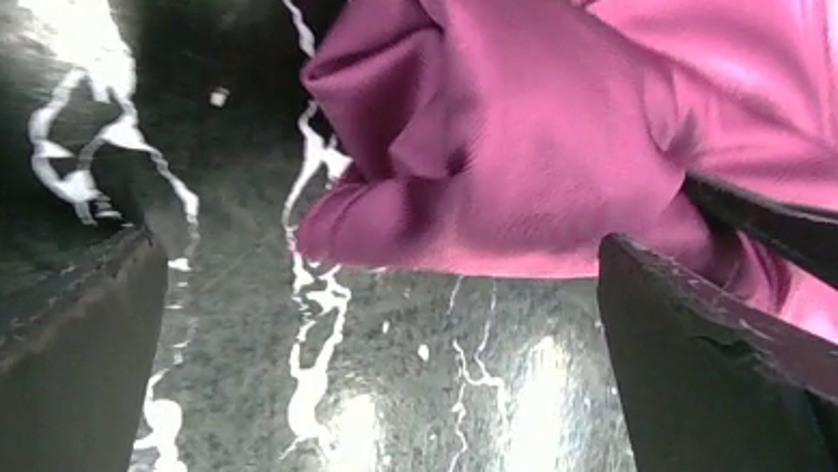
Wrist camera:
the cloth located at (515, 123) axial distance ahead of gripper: 0.01 meters.
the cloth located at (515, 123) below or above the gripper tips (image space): Above.
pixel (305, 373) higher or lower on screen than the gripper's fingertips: Lower.
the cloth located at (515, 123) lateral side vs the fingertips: Right.
